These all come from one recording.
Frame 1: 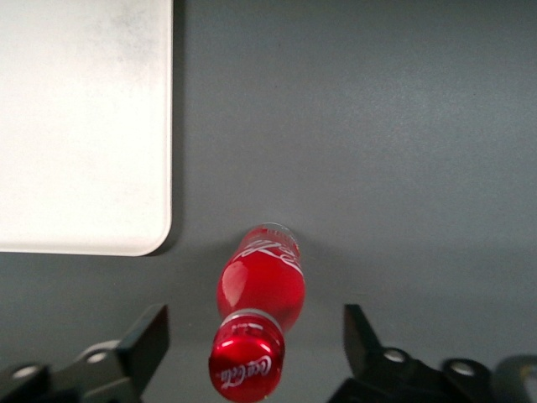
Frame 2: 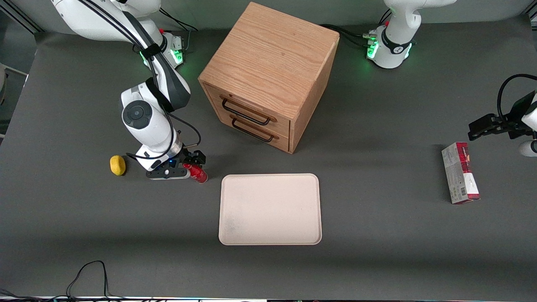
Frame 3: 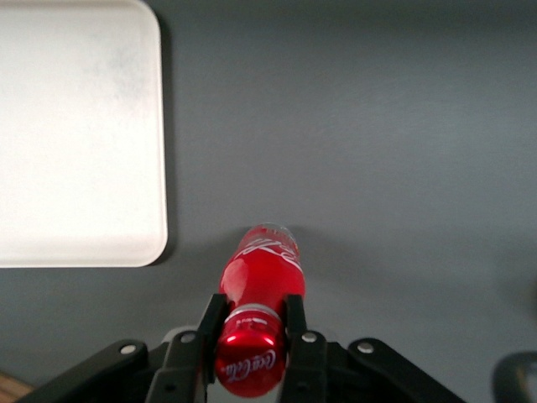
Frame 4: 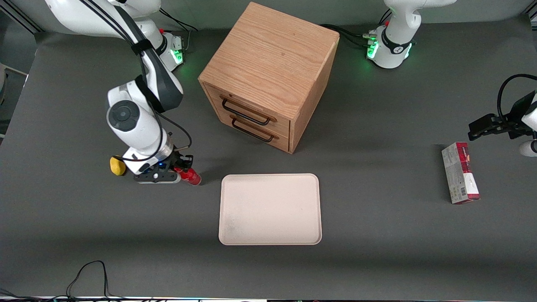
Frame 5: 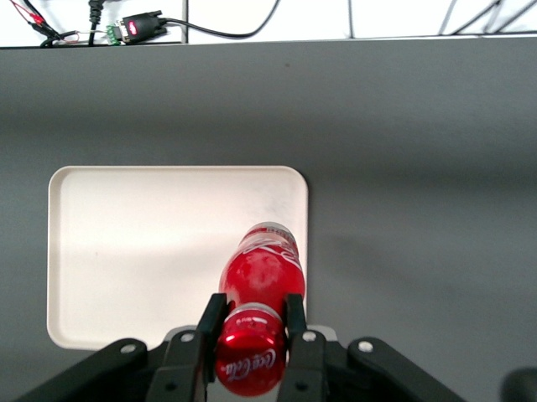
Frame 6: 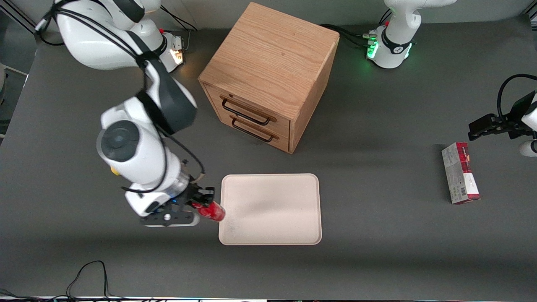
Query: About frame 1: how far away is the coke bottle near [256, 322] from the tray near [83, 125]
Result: 254 mm
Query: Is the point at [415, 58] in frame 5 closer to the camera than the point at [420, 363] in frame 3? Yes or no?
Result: No
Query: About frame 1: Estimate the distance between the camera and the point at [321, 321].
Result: 289 mm
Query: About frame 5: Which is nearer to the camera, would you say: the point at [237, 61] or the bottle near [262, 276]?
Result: The bottle near [262, 276]
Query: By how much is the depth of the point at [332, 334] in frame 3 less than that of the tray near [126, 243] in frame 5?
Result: 108 mm
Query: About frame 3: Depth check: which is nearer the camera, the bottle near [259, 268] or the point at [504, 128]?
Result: The bottle near [259, 268]
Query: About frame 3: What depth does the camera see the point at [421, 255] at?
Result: 343 mm
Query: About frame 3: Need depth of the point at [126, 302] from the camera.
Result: 344 mm
